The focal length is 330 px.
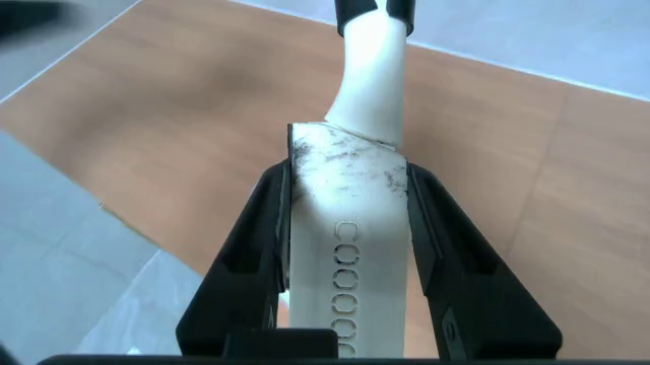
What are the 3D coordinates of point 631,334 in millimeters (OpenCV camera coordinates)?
(351, 174, 375)

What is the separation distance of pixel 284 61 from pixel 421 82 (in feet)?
1.003

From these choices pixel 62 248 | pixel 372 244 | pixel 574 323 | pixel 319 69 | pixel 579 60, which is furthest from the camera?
pixel 62 248

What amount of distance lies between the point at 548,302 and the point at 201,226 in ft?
1.646

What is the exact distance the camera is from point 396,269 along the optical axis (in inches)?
4.93

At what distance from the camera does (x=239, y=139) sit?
63.3cm

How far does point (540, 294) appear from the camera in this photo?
1.345 ft

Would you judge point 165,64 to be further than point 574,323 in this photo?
Yes

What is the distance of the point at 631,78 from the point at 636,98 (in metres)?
0.039

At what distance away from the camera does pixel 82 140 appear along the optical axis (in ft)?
2.349

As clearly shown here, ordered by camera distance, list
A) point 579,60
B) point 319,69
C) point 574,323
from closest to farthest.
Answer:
point 574,323, point 579,60, point 319,69

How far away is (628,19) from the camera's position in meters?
0.443

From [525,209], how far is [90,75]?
1.022 m

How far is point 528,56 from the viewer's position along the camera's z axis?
55.2cm

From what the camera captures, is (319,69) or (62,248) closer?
(319,69)

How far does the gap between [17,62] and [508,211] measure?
1.126 metres

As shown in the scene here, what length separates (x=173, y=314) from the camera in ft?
4.450

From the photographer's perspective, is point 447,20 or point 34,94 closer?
point 447,20

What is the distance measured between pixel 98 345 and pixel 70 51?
1149 mm

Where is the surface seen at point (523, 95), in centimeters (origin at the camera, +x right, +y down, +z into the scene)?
(34.6, -14.8, 56.9)

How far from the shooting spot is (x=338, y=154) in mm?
123

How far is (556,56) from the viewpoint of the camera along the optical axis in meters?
0.528

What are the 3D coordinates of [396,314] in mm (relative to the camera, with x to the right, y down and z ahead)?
(28, 51, 127)
